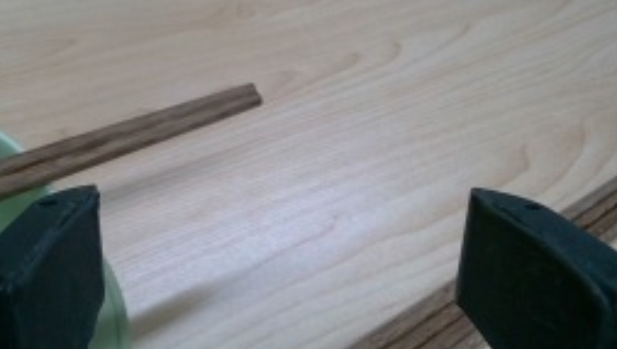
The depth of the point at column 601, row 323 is 7 cm.
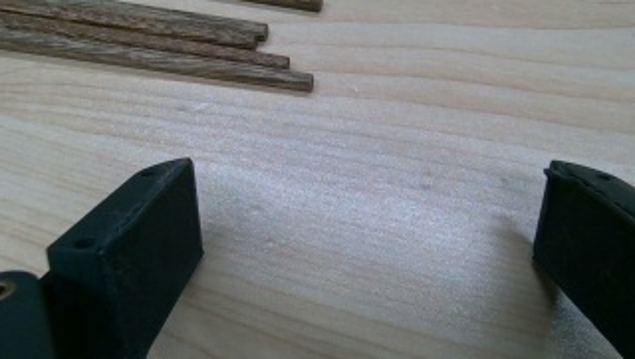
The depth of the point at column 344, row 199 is 11 cm.
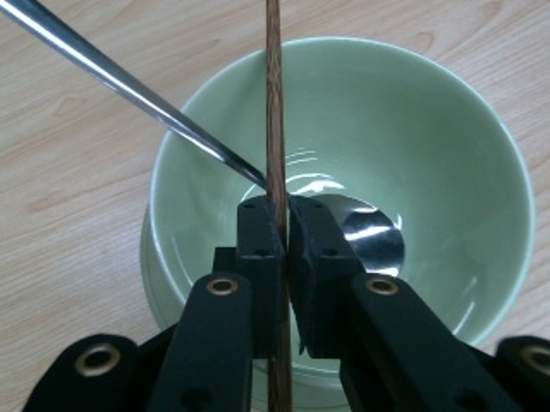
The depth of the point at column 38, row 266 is 18 cm.
